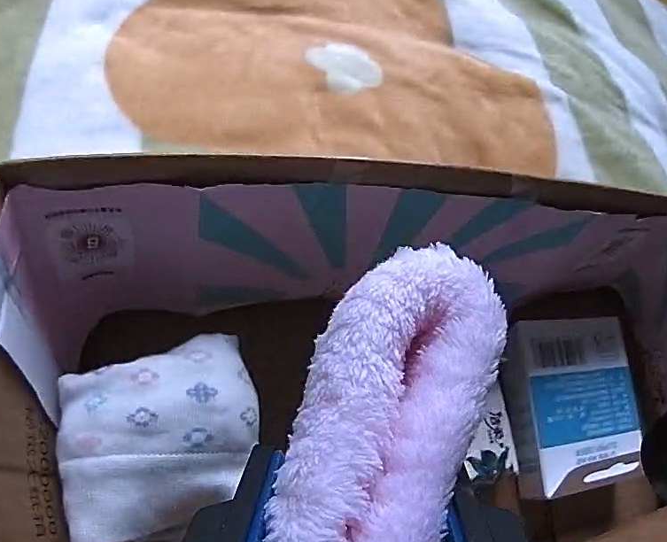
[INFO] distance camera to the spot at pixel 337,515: 8.7 cm
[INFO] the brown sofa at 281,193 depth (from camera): Brown sofa not found
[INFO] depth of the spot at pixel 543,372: 26.4 cm
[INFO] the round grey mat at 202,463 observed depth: Round grey mat not found
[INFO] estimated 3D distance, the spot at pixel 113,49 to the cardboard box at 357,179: 21.4 cm
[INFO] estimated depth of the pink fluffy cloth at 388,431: 9.5 cm
